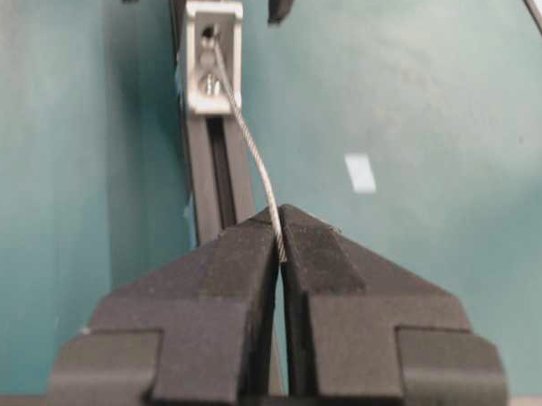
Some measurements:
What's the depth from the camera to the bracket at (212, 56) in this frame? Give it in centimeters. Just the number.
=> 20.6
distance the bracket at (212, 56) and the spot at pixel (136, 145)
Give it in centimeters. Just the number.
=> 5.1
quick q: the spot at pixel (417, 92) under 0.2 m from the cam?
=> no
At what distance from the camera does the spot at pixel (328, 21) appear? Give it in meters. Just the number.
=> 0.288
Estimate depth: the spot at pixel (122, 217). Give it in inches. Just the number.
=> 8.4
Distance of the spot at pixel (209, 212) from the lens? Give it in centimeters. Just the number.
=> 18.4
